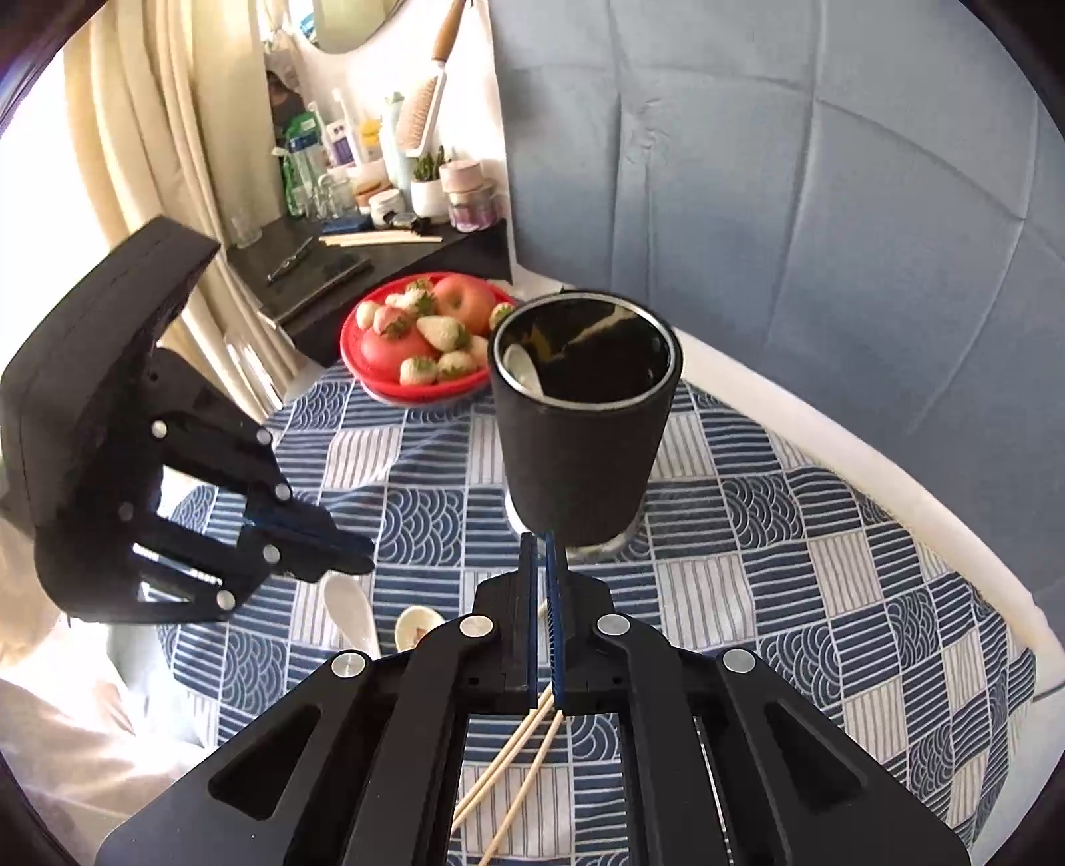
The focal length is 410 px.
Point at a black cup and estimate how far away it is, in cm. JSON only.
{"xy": [578, 443], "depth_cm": 20.0}
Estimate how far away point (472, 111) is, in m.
0.428
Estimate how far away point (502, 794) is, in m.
0.196
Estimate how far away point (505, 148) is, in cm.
44.6
